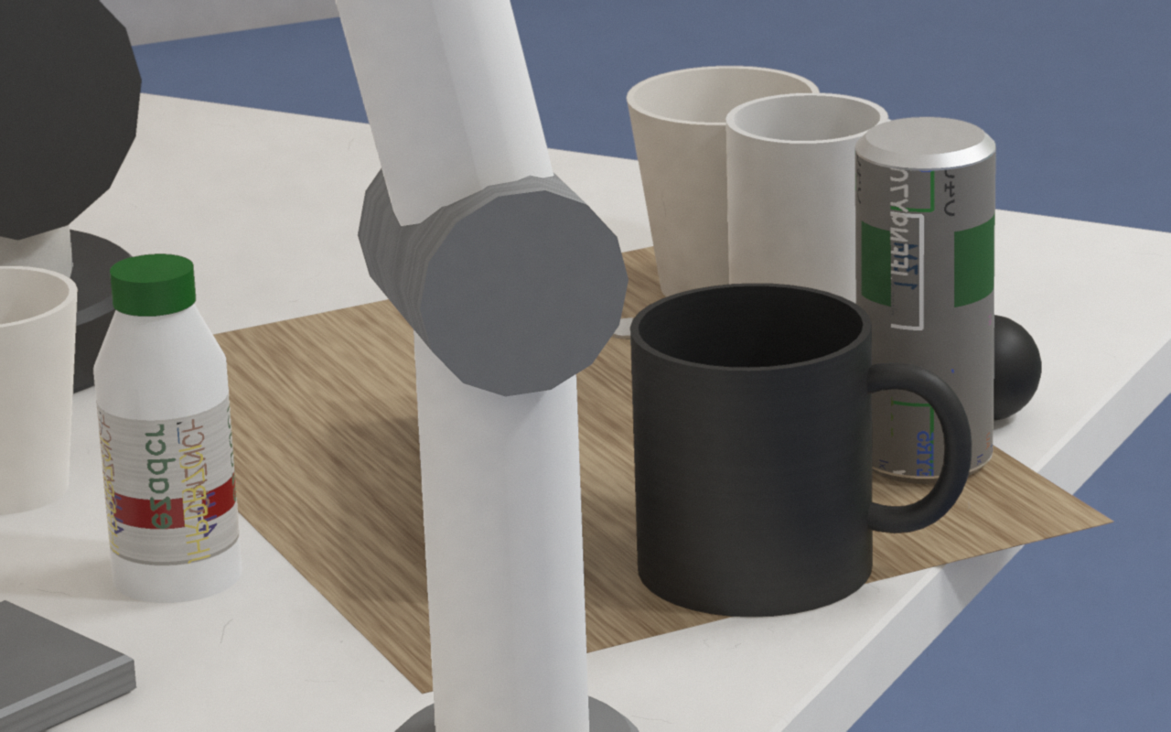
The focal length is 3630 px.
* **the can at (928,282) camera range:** 1.37 m
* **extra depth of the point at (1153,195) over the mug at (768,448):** 2.99 m
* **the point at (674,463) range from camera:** 1.29 m
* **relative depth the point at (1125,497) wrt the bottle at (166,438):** 2.16 m
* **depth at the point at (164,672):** 1.27 m
